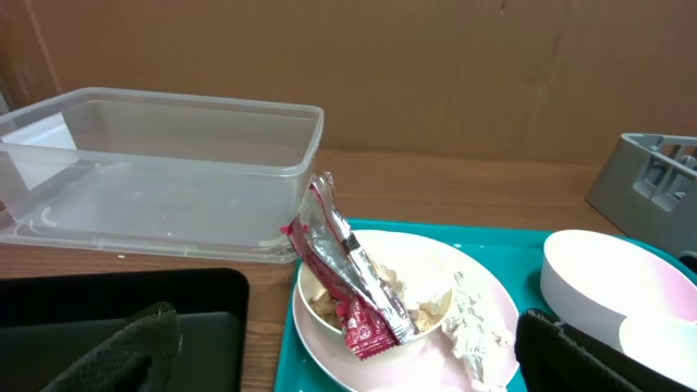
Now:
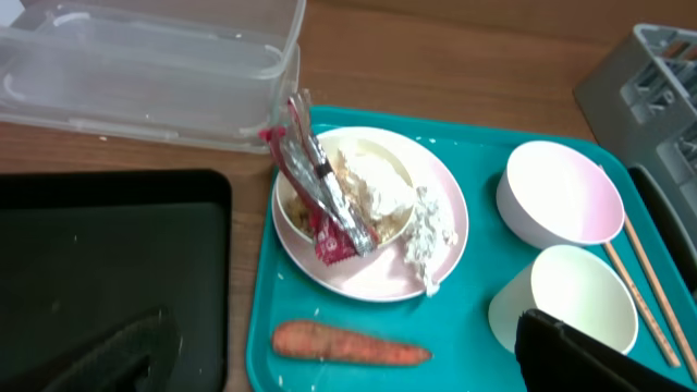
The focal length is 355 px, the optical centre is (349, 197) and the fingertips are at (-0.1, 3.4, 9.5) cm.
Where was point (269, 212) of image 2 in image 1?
[289, 317]
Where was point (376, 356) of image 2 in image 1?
out of view
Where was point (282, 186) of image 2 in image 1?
[305, 282]
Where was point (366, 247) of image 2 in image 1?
[406, 332]
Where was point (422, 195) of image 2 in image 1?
[459, 281]
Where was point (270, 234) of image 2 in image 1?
[290, 341]
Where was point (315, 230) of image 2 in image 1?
[343, 319]
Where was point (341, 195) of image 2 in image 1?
[371, 272]
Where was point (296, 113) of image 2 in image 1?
[318, 194]
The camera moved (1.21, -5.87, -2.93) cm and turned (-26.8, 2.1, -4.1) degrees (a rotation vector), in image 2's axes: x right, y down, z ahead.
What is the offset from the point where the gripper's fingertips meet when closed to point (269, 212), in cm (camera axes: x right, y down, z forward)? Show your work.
In image 1: (289, 317)
Lens distortion: small
Corrected for the turn = (289, 317) rotated by (26.8, -2.1, 4.1) degrees = (276, 142)
Disparity in y = 142 - 212 = -70 px
Pixels from centre = 142 - 197 = -55 px
Depth = (focal length × move down - pixels from centre × move ahead) / disparity = (355 × (-5.87) - (-55) × (-2.93)) / (-70) = (-2083.85 - 161.15) / (-70) = -2245 / (-70) = 32.1 cm
Right of the camera = (x - centre x) × depth / focal length = (269 - 349) × 32.1 / 355 = -7.2 cm
Down from the camera = (y - centre y) × depth / focal length = (212 - 197) × 32.1 / 355 = 1.4 cm
Offset = (right, down, depth) - fingertips = (-7.2, 1.4, 32.1) - (-0.1, 3.4, 9.5) = (-7.1, -2.0, 22.6) cm
Would closing now pinch that exact spot? no
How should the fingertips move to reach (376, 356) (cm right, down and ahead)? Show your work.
In image 1: out of view, so can't triangulate
Estimated depth ≈ 26.2 cm
Right of the camera = (x - centre x) × depth / focal length = (376 - 349) × 26.2 / 355 = 2.0 cm
Down from the camera = (y - centre y) × depth / focal length = (356 - 197) × 26.2 / 355 = 11.7 cm
Offset = (right, down, depth) - fingertips = (2.0, 11.7, 26.2) - (-0.1, 3.4, 9.5) = (2.1, 8.3, 16.7) cm
Would closing now pinch that exact spot? no
